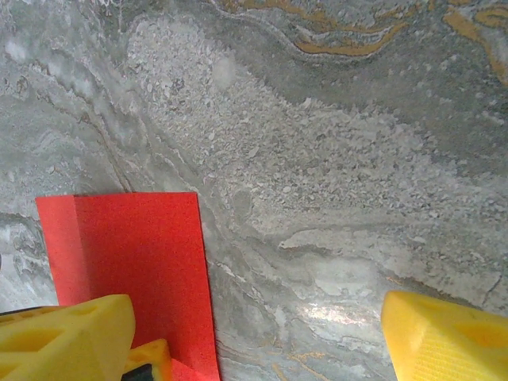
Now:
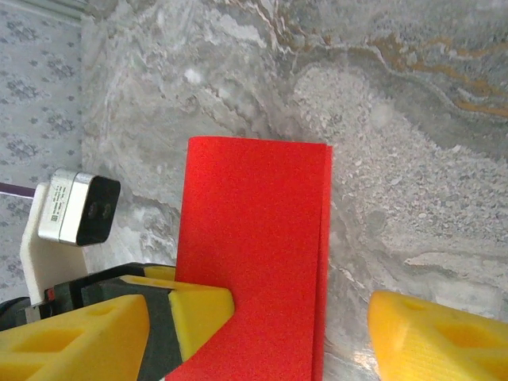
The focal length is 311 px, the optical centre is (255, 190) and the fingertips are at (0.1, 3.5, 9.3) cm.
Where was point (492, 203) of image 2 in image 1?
[352, 164]
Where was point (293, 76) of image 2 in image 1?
[122, 36]
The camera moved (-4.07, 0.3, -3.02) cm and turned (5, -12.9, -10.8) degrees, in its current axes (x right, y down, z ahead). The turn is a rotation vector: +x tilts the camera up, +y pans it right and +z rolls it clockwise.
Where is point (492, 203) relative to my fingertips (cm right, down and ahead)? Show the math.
In image 1: (352, 164)
Lens distortion: small
Corrected for the turn = (352, 164) rotated by (-5, 12.9, 10.8) degrees = (437, 217)
Parallax in x = 437 - 492 = -55 px
Pixels from centre = 437 - 255 = 182 px
Depth = (focal length · move right - pixels from centre · move ahead) / parallax = (311 · (-4.07) - 182 · (-3.02)) / (-55) = (-1265.77 - (-549.64)) / (-55) = -716.13 / (-55) = 13.0 cm
Right of the camera = (x - centre x) · depth / focal length = (492 - 255) · 13.0 / 311 = 9.9 cm
Down from the camera = (y - centre y) · depth / focal length = (203 - 190) · 13.0 / 311 = 0.5 cm
Offset = (right, down, depth) - fingertips = (9.9, 0.5, 13.0) - (0.1, 3.5, 9.3) = (9.8, -3.0, 3.7) cm
If I closed now, would that point be between the fingertips? no
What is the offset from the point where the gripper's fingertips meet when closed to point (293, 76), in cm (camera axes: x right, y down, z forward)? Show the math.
In image 1: (122, 36)
Lens distortion: small
Corrected for the turn = (122, 36) rotated by (-5, 12.9, 10.8) degrees = (227, 62)
Parallax in x = 227 - 293 = -66 px
Pixels from centre = 227 - 255 = -28 px
Depth = (focal length · move right - pixels from centre · move ahead) / parallax = (311 · (-4.07) - (-28) · (-3.02)) / (-66) = (-1265.77 - 84.56) / (-66) = -1350.33 / (-66) = 20.5 cm
Right of the camera = (x - centre x) · depth / focal length = (293 - 255) · 20.5 / 311 = 2.5 cm
Down from the camera = (y - centre y) · depth / focal length = (76 - 190) · 20.5 / 311 = -7.5 cm
Offset = (right, down, depth) - fingertips = (2.5, -7.5, 20.5) - (0.1, 3.5, 9.3) = (2.4, -11.0, 11.2) cm
If I closed now, would that point be between the fingertips? no
